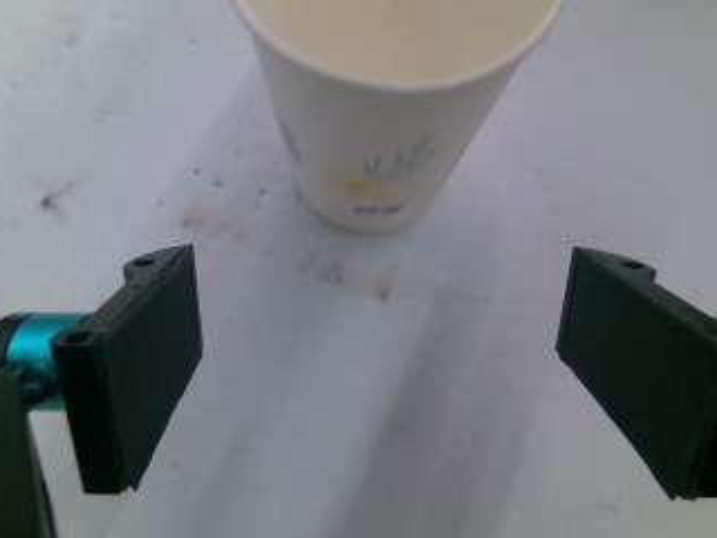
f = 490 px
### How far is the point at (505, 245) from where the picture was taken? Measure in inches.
The point at (505, 245) sits about 6.5 inches away.

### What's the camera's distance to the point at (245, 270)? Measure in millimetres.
158 millimetres from the camera.

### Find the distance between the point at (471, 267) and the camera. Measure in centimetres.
16.2 centimetres.

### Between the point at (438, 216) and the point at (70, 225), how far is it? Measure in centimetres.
Roughly 12.5 centimetres.

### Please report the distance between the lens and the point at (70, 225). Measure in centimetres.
Close to 16.0 centimetres.

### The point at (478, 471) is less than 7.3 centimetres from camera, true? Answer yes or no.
no

